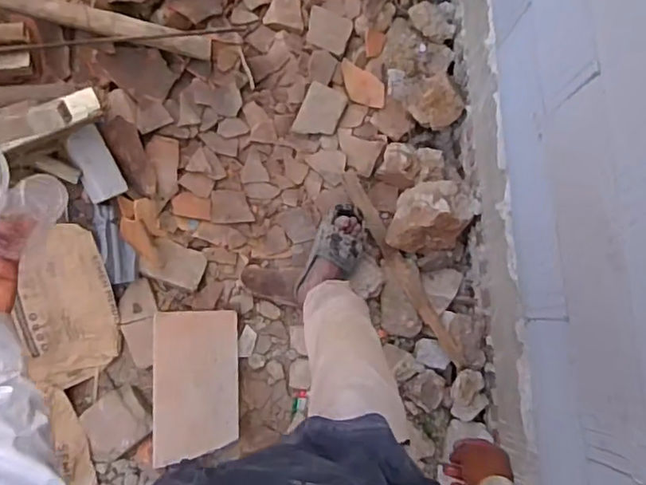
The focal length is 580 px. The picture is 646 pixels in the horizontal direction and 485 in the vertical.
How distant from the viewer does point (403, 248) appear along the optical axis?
4.903 ft

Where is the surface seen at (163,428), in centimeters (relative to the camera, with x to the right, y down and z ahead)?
(-38.1, 44.5, 138.7)

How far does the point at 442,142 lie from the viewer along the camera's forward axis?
1665 millimetres

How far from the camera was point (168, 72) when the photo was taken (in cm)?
153.9

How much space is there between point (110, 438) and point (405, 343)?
2.537 feet

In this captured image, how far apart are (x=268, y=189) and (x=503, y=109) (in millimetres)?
632

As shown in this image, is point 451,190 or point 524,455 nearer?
point 524,455

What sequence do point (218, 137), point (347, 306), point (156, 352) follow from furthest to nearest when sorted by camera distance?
point (218, 137) → point (156, 352) → point (347, 306)

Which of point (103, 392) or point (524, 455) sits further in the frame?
point (103, 392)

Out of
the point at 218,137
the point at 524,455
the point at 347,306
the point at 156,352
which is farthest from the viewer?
the point at 218,137

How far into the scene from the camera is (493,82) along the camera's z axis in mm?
1351

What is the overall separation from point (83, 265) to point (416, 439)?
37.33 inches

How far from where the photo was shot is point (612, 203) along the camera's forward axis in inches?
34.40

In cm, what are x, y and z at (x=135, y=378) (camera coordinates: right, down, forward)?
(-48.5, 35.2, 150.1)

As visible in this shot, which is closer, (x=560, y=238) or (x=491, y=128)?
(x=560, y=238)

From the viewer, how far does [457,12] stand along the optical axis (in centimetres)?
161.1

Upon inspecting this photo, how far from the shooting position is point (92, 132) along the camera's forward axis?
1422mm

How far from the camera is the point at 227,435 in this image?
141.4 cm

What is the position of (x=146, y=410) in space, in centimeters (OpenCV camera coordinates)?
(-43.8, 41.6, 143.7)

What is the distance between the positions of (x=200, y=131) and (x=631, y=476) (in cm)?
122.9

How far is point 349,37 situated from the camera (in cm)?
159.1

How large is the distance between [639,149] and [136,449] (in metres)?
1.273

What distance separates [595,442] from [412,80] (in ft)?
3.487
